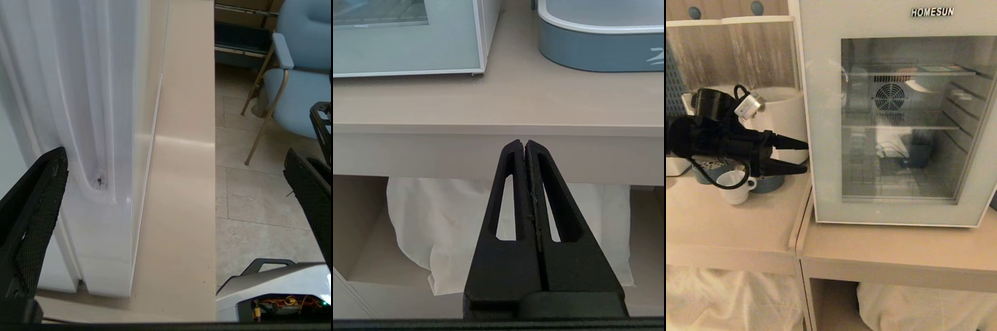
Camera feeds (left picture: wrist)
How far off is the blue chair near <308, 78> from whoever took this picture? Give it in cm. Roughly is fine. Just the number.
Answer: 148
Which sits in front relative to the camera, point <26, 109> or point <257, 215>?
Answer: point <26, 109>
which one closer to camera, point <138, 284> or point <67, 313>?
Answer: point <67, 313>
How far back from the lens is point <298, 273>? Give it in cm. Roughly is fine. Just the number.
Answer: 104
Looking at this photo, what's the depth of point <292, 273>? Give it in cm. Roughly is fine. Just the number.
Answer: 104
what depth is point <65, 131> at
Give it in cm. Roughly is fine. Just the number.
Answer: 11
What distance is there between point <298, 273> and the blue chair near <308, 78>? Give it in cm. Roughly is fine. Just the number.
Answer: 94
